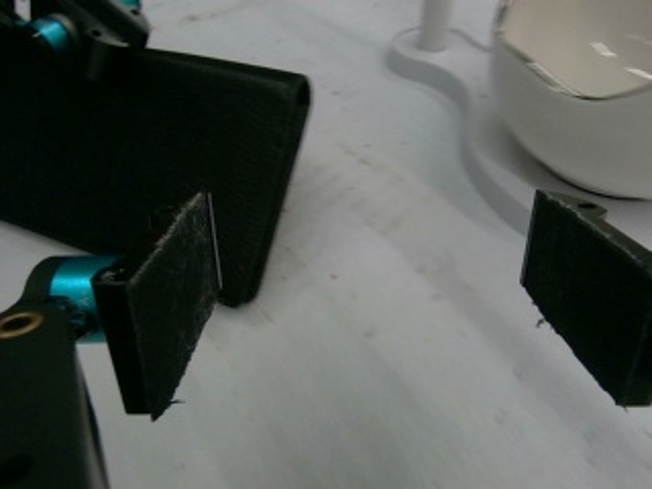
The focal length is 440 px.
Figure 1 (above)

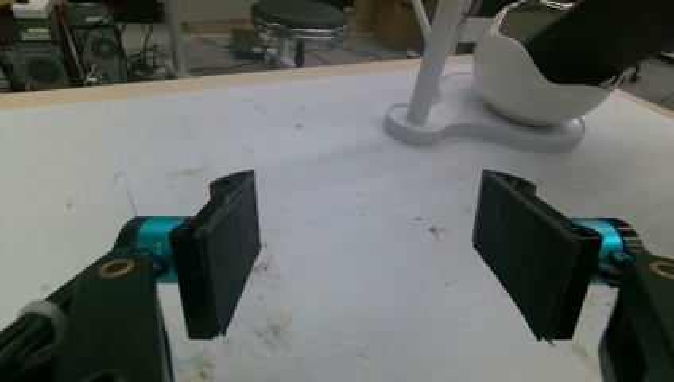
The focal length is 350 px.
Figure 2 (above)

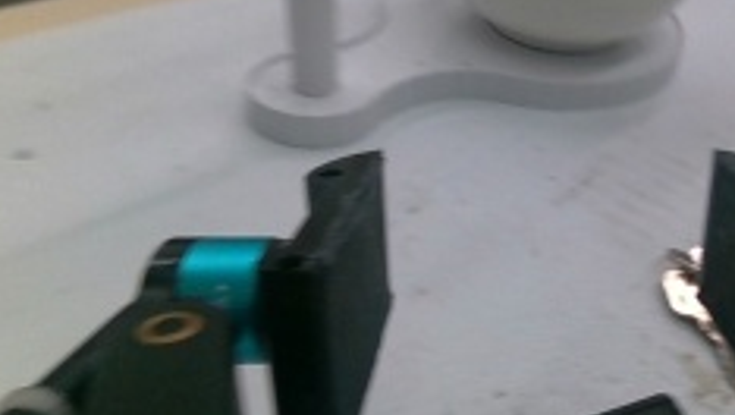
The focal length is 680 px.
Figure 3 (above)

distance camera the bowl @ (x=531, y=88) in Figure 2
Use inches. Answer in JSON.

{"estimate_in": 12.4}

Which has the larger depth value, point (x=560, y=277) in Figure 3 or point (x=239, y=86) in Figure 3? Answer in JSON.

{"estimate": "point (x=239, y=86) in Figure 3"}

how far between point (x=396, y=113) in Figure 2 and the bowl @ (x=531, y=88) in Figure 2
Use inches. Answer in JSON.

{"estimate_in": 4.9}

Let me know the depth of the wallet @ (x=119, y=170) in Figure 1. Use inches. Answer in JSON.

{"estimate_in": 7.7}

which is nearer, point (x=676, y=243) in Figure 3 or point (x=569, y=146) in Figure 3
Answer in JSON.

{"estimate": "point (x=676, y=243) in Figure 3"}

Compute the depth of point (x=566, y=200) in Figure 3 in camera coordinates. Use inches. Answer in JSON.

{"estimate_in": 10.4}

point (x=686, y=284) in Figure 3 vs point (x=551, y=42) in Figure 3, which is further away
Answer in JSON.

{"estimate": "point (x=551, y=42) in Figure 3"}

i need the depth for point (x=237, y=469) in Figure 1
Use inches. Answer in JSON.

{"estimate_in": 5.7}

